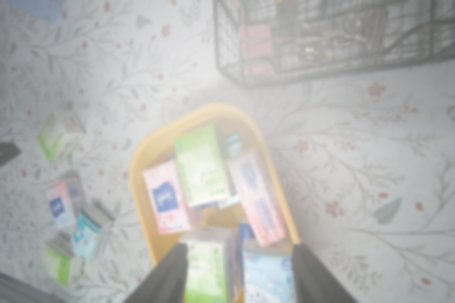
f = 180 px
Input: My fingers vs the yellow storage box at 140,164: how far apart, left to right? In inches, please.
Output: 4.9 inches left
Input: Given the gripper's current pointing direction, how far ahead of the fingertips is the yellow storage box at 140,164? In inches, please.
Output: 4.7 inches
